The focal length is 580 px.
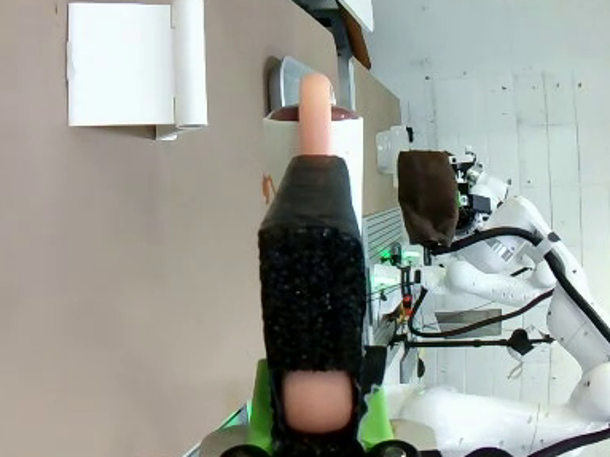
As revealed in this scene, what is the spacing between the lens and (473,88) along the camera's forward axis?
12.477 feet

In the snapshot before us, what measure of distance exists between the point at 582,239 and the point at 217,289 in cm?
360.9

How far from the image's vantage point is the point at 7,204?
0.362m

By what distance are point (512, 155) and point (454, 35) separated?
91.7 centimetres

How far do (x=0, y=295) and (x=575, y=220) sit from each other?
12.822ft

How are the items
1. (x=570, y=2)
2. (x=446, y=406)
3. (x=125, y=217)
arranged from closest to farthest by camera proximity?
(x=125, y=217), (x=446, y=406), (x=570, y=2)

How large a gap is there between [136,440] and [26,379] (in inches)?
6.20

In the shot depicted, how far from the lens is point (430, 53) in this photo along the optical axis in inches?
152.33

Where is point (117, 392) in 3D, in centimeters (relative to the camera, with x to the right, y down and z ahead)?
(-16.3, 14.5, 47.5)

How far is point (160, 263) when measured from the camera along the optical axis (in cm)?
54.9

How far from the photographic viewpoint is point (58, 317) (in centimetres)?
40.8

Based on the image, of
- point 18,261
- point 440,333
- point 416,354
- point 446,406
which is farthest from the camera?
point 416,354

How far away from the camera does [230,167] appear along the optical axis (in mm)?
705

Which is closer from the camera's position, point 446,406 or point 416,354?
point 446,406

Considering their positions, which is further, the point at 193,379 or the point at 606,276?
the point at 606,276

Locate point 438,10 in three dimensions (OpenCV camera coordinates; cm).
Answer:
(95.6, -152.1, 380.2)

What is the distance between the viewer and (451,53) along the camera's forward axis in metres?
3.823

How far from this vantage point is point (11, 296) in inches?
14.29

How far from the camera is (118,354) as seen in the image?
0.479 metres

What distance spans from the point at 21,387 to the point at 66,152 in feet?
0.601

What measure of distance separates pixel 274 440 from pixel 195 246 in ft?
1.720

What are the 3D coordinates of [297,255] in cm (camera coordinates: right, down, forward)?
(-0.1, 0.4, 9.4)

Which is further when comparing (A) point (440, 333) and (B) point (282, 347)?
(A) point (440, 333)
